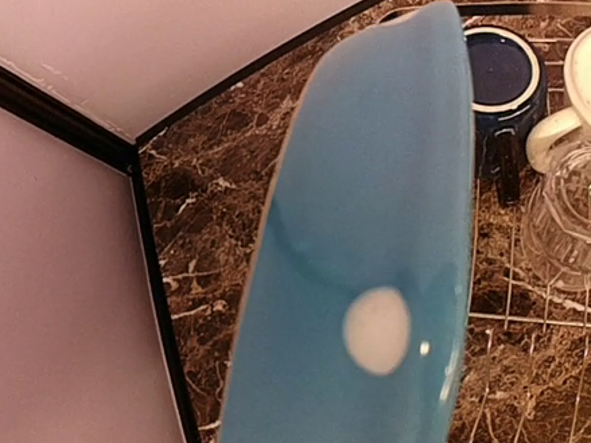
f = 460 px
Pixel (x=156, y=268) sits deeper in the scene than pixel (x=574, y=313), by 0.192 metres.
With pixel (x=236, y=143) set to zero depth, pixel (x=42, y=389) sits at -0.162 metres.
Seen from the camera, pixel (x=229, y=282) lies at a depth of 0.443 metres.
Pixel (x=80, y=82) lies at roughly 0.481 metres from the camera.
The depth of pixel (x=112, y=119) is 0.550 metres.
